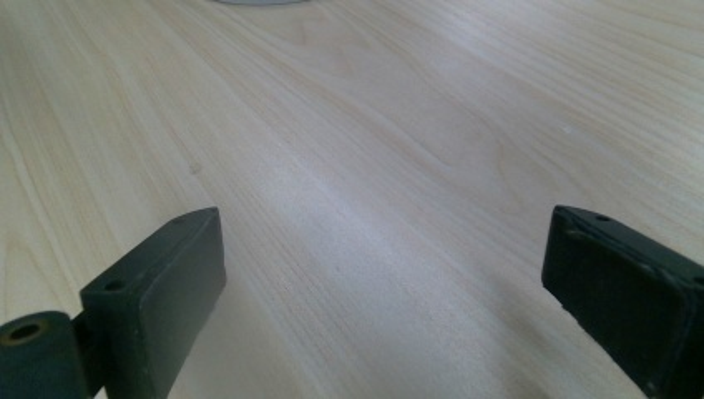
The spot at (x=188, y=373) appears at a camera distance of 12 cm.
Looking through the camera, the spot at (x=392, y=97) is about 17 cm away.
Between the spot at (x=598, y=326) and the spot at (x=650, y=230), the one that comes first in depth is the spot at (x=598, y=326).
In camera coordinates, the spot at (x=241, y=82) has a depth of 19 cm.
